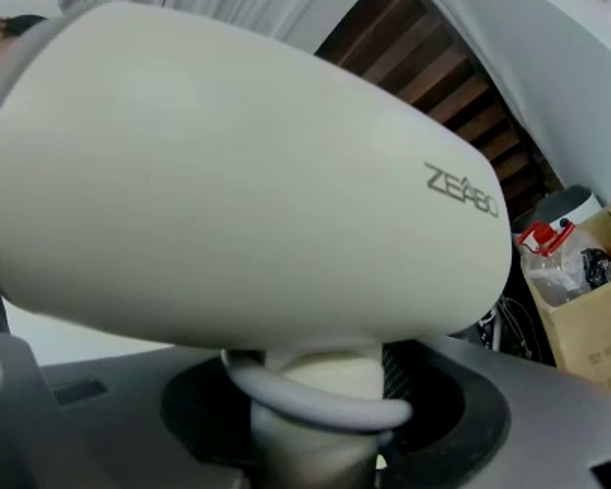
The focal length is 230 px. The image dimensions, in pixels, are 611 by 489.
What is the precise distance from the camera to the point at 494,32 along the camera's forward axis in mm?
658

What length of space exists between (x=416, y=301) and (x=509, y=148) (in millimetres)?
2179

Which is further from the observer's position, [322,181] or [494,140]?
[494,140]

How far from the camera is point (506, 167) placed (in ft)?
4.816

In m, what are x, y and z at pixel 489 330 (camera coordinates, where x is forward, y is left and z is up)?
(0.602, -0.606, -0.310)

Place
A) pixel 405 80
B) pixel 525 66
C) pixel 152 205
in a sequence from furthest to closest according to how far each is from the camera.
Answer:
pixel 405 80 → pixel 525 66 → pixel 152 205

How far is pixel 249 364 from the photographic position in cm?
6.5

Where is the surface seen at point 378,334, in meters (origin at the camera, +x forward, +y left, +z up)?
(0.068, -0.022, -0.029)

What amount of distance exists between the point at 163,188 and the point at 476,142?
2166mm

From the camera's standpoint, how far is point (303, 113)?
4.5cm

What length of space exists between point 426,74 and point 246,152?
71.31 inches

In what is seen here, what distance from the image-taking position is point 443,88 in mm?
1194

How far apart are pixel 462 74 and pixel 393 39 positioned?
0.550 meters

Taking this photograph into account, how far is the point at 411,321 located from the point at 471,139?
79.16 inches

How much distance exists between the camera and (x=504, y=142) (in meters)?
1.308

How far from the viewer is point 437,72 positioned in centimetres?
111.2

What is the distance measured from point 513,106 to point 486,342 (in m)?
1.805

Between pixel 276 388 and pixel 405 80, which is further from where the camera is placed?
pixel 405 80

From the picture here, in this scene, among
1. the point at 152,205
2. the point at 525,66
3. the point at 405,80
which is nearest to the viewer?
the point at 152,205

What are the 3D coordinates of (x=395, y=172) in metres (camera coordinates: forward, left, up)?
(0.050, -0.021, 0.017)

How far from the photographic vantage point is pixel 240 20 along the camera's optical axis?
3.245 ft

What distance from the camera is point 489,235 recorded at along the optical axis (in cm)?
6.0

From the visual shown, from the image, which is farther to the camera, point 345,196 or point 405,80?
point 405,80
